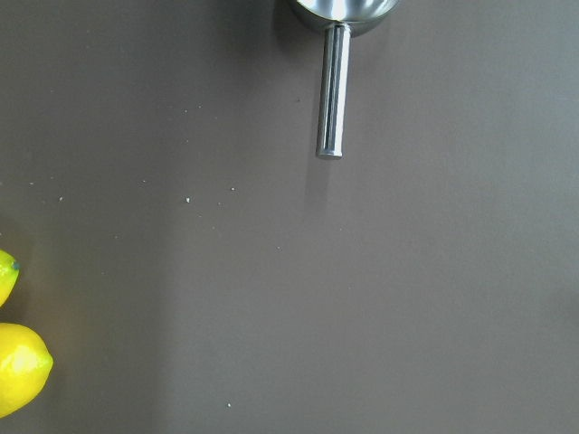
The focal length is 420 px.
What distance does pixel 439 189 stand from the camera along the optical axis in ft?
1.182

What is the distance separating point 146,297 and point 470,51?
34.1 centimetres

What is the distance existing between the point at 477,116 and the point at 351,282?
0.589 ft

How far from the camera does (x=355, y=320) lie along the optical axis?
1.179 feet

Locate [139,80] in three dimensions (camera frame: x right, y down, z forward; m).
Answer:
(-0.119, -0.106, 0.330)

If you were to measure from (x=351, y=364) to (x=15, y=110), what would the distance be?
0.340m

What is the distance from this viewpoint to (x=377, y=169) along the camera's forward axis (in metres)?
0.354

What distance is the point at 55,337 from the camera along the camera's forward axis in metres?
0.335

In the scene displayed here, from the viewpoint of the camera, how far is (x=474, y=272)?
368 millimetres

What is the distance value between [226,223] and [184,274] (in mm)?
54

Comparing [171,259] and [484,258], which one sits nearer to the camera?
[171,259]

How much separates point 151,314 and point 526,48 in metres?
0.390

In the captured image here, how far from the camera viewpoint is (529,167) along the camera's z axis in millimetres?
367

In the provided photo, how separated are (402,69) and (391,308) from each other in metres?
0.204

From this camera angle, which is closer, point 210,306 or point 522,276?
point 210,306

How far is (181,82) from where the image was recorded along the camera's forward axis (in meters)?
0.333

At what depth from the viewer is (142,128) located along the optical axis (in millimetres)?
332

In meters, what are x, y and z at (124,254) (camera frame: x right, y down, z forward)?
(-0.134, 0.031, 0.337)

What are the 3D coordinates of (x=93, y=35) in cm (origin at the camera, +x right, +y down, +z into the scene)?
(-15.3, -14.0, 32.4)

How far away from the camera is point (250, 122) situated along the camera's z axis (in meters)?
0.341
